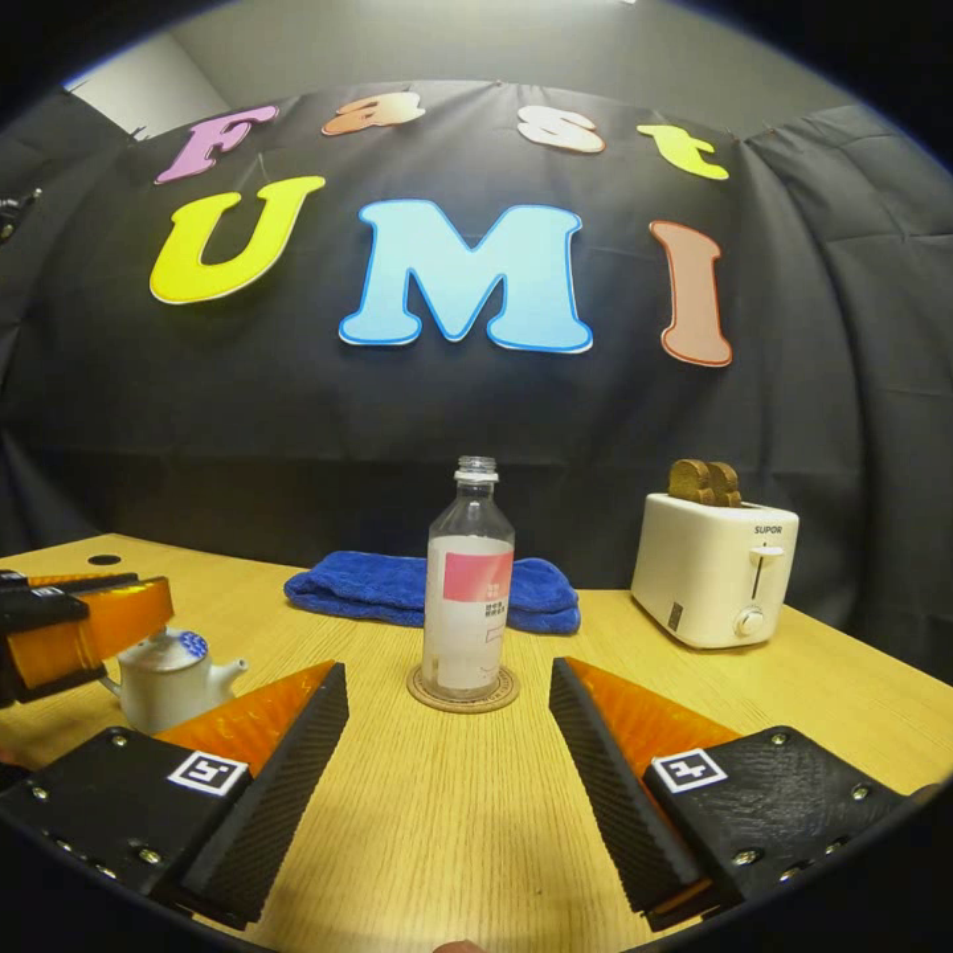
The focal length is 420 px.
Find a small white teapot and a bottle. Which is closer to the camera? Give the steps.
Small white teapot: pixel (170, 678), depth ≈ 16.4 cm
Bottle: pixel (469, 596), depth ≈ 24.8 cm
Depths: 16.4 < 24.8
Closer to the camera: small white teapot
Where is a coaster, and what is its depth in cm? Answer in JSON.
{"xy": [465, 704], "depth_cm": 26.1}
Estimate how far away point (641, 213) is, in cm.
51.1
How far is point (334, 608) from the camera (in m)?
0.414
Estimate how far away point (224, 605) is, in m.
0.405
